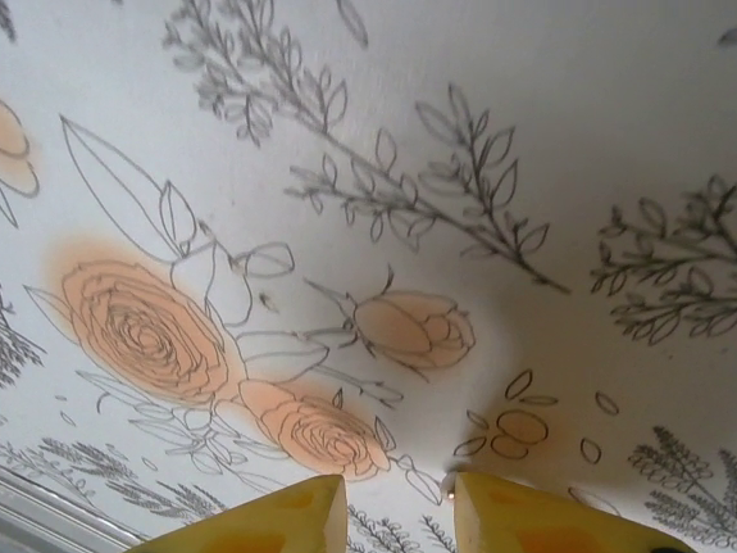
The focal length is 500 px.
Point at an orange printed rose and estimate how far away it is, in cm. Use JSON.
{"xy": [323, 439], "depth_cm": 10.5}
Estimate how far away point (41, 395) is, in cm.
13.0
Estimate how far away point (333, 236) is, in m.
0.072
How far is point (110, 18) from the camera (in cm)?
6.2
